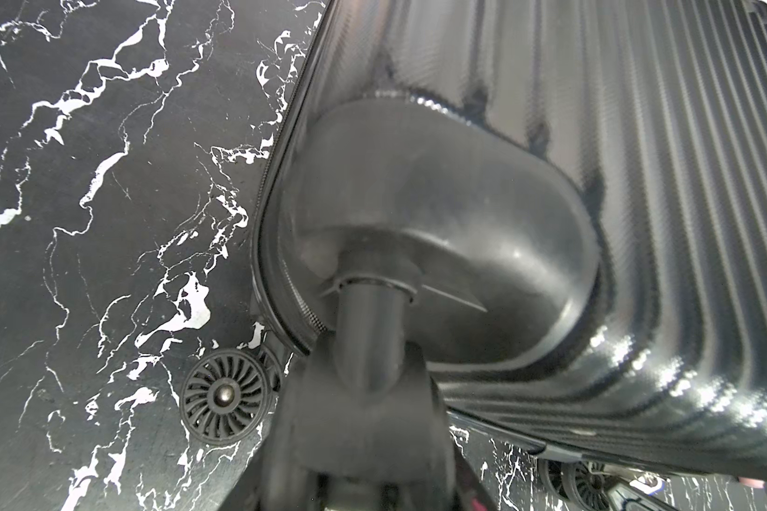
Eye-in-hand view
In reality, the spoked wheel @ 227,389 is 58 mm wide.
Measured from the camera, the closer of the spoked wheel @ 227,389 and the black caster wheel @ 581,483 is the spoked wheel.
